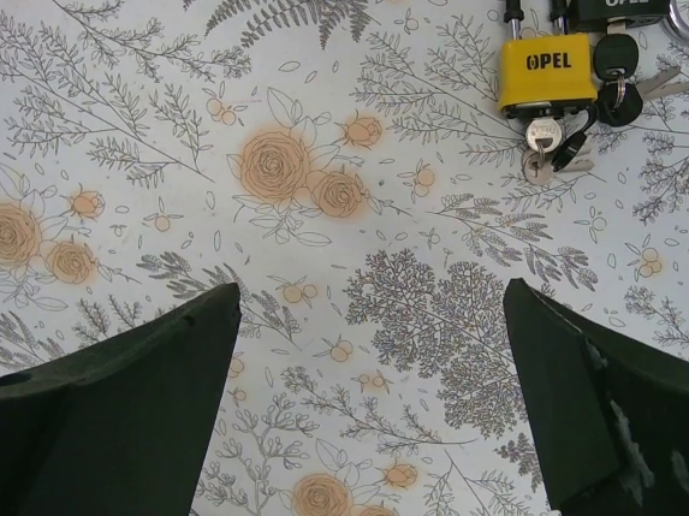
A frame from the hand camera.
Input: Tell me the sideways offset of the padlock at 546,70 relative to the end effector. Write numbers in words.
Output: Nine centimetres to the right.
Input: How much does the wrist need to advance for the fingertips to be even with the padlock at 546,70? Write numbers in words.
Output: Fourteen centimetres.
